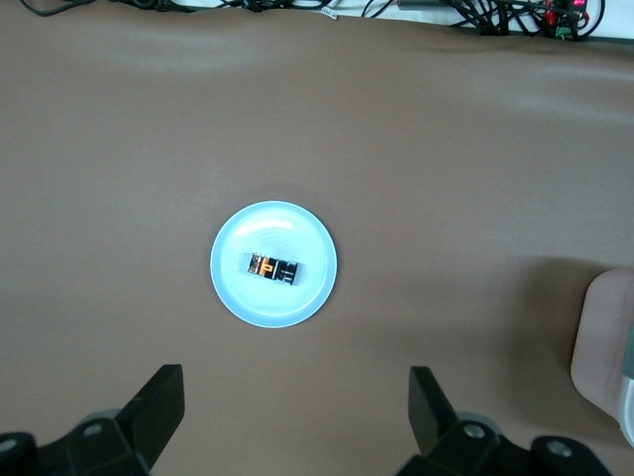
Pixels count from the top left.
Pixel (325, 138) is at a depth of 58.1 centimeters.
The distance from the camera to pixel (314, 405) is 57.8 centimeters.
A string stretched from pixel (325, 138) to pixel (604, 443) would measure 61.8 centimeters.
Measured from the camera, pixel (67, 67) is 59.2 centimeters away.
